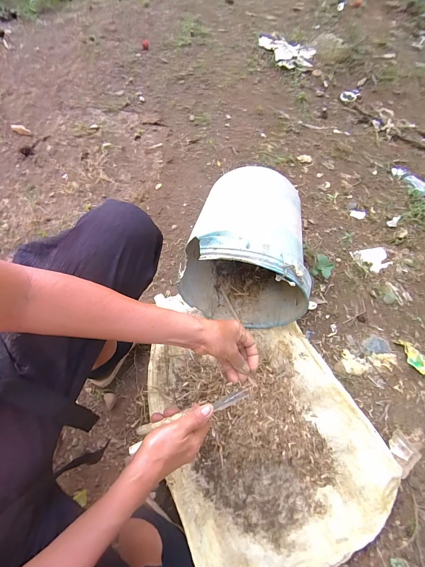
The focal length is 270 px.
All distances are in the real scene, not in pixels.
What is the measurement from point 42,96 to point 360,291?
5.034ft

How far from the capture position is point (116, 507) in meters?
0.29

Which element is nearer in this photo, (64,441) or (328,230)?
(64,441)

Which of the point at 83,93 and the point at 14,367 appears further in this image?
the point at 83,93

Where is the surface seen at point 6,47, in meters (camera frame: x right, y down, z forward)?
(-1.110, -1.273, 1.453)

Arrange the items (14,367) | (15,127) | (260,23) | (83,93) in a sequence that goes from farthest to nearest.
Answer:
(260,23), (83,93), (15,127), (14,367)

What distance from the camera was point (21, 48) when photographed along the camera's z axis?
146.6cm

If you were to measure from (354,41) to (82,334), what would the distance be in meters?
1.94

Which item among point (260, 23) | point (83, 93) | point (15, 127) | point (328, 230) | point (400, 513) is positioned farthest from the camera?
point (260, 23)

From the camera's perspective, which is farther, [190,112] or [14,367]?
[190,112]

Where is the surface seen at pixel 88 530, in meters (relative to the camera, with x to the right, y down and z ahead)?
(-0.127, 0.252, 0.275)

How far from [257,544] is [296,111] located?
147.5cm

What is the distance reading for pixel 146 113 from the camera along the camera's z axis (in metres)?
1.17

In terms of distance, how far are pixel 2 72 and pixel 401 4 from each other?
2249 mm

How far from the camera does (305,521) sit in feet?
1.78

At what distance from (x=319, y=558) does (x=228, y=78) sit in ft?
5.62

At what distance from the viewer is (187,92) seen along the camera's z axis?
1247 millimetres

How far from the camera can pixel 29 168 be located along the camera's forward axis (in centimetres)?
100.7

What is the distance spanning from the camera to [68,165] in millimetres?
1010

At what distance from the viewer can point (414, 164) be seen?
1048 mm

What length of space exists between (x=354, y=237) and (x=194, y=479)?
32.62 inches

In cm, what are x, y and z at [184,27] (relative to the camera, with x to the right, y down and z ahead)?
(-15.3, -142.2, 149.8)

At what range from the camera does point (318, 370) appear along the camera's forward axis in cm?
66.9
